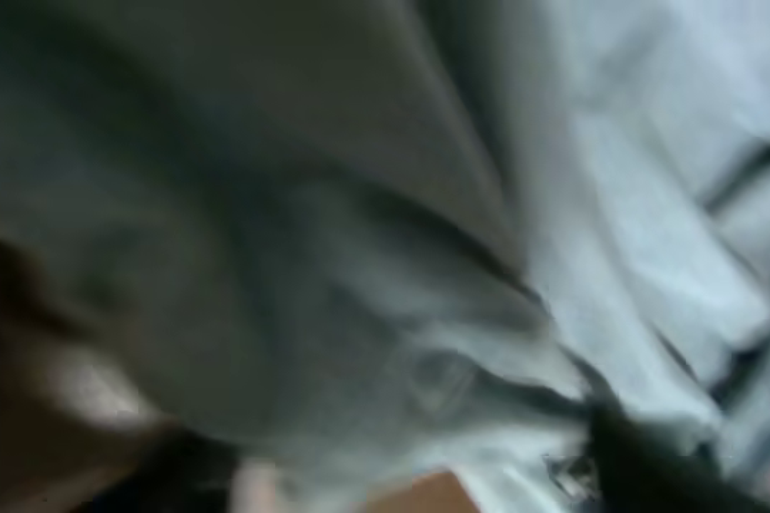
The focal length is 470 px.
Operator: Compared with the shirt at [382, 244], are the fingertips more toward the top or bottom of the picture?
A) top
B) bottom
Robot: B
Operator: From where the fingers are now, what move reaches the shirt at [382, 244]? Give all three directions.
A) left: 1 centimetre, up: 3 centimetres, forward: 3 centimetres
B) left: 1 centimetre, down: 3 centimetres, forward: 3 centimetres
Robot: A
